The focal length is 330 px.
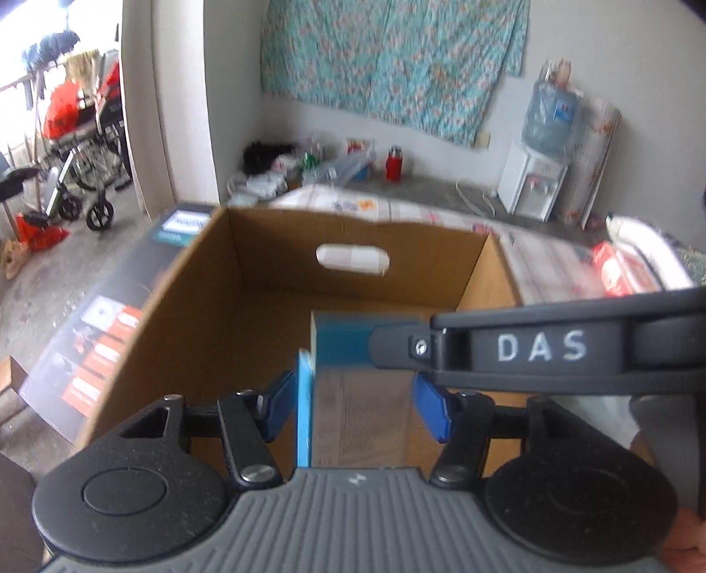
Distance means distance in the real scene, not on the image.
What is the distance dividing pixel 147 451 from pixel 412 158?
1948 mm

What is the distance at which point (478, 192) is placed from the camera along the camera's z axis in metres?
1.771

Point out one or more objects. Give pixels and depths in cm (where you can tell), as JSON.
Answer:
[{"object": "water dispenser", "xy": [536, 176]}, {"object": "blue carton", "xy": [353, 384]}, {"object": "red flask", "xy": [394, 164], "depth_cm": 168.9}, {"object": "flowered cloth", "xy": [388, 65], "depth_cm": 139.1}]

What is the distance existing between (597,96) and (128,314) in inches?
87.56

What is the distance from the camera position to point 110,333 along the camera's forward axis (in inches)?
14.52

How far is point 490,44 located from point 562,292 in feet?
5.126

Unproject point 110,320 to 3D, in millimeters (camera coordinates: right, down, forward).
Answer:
(-361, 26, 385)

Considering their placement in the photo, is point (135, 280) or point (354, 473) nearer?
point (354, 473)

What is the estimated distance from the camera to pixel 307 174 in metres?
1.555

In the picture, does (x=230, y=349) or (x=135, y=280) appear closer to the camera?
(x=230, y=349)

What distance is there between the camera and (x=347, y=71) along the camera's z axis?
4.680 feet

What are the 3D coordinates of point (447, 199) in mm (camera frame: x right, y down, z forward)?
(486, -558, 1665)

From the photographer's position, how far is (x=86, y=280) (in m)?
1.052

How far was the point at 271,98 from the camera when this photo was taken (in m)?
1.572

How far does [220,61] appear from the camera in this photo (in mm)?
1074

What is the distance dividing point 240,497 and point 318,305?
0.317m

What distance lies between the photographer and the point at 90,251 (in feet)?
3.874

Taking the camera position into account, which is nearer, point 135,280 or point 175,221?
point 135,280
